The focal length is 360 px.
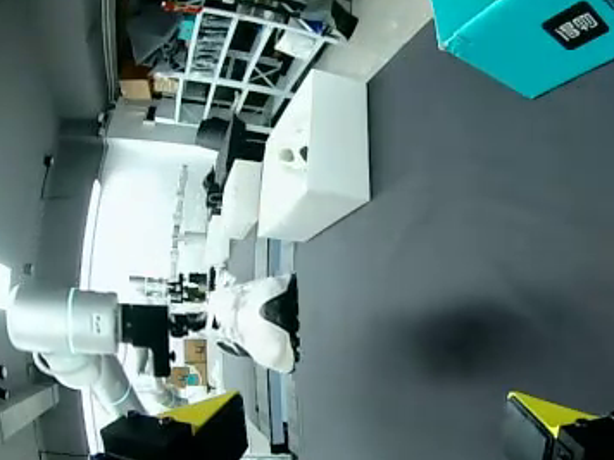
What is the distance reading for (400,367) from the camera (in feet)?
1.860

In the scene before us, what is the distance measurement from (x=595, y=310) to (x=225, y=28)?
3826 mm

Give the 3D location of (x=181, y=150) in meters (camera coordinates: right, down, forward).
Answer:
(-1.858, -1.172, 5.025)

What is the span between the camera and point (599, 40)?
0.242m

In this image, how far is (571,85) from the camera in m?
0.316

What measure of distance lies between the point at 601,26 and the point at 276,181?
882mm

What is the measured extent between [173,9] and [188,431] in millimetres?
3657

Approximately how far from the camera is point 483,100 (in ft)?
1.494

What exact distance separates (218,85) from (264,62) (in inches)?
26.91

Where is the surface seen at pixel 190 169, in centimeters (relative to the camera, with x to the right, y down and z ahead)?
(-168.4, -87.5, 497.5)

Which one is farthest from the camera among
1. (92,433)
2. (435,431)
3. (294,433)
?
(92,433)

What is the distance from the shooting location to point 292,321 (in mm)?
348

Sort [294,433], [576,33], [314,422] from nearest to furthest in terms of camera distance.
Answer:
[576,33]
[314,422]
[294,433]

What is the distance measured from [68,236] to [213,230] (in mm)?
2814

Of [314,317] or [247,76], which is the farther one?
[247,76]

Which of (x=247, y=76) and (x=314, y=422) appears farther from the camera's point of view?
(x=247, y=76)

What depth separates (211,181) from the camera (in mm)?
4710

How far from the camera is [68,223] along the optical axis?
422.0cm

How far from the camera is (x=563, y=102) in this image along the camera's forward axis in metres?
0.327

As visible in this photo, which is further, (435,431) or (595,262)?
(435,431)

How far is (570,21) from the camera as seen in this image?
0.235 m

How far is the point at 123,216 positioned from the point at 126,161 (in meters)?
0.822

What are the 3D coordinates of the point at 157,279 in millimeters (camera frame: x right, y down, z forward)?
(-785, 238, 1764)
